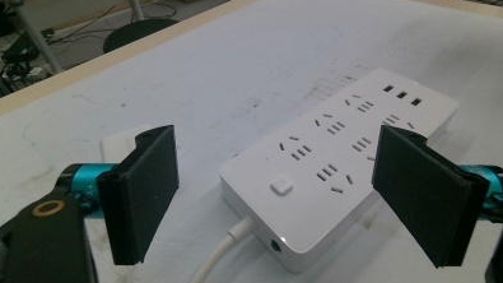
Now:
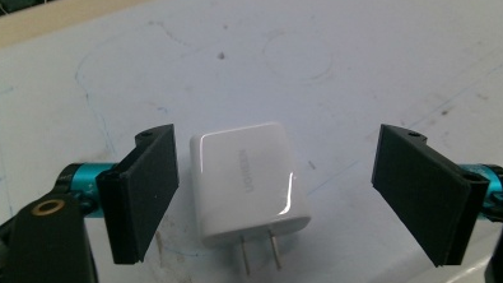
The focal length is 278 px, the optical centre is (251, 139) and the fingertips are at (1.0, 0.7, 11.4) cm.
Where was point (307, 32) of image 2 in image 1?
[177, 81]
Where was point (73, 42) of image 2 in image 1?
[19, 117]
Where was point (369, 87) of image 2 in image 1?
[214, 102]
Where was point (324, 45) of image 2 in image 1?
[187, 86]
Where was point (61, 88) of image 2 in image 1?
[14, 144]
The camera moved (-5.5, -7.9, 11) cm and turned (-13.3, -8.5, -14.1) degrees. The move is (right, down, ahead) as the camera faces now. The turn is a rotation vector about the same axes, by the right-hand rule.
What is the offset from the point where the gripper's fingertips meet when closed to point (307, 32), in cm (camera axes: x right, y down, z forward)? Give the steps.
In image 1: (177, 81)
Lens distortion: small
With the camera's turn undone = (177, 81) rotated by (13.3, 8.5, 14.1) degrees = (241, -1)
Parallax in x = 241 - 307 = -66 px
Pixels from centre = 241 - 251 = -10 px
Depth = (focal length × move right - pixels from centre × move ahead) / parallax = (278 × (-5.5) - (-10) × 11) / (-66) = (-1529 - (-110)) / (-66) = -1419 / (-66) = 21.5 cm
Right of the camera = (x - centre x) × depth / focal length = (307 - 251) × 21.5 / 278 = 4.3 cm
Down from the camera = (y - centre y) × depth / focal length = (32 - 139) × 21.5 / 278 = -8.3 cm
Offset = (right, down, depth) - fingertips = (4.3, -8.3, 21.5) - (1.0, 0.7, 11.4) = (3.3, -9.0, 10.1) cm
Between the fingers? no
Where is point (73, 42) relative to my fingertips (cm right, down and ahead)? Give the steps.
In image 1: (19, 117)
Lens distortion: small
With the camera's turn undone = (19, 117) rotated by (13.3, 8.5, 14.1) degrees = (88, 6)
Parallax in y = 6 - 42 = -36 px
Pixels from centre = 6 - 139 = -133 px
Depth = (focal length × move down - pixels from centre × move ahead) / parallax = (278 × (-7.9) - (-133) × 11) / (-36) = (-2196.2 - (-1463)) / (-36) = -733.2 / (-36) = 20.4 cm
Right of the camera ≈ -13.3 cm
Down from the camera ≈ -7.1 cm
Offset = (right, down, depth) - fingertips = (-13.3, -7.1, 20.4) - (1.0, 0.7, 11.4) = (-14.3, -7.8, 9.0) cm
Between the fingers? no
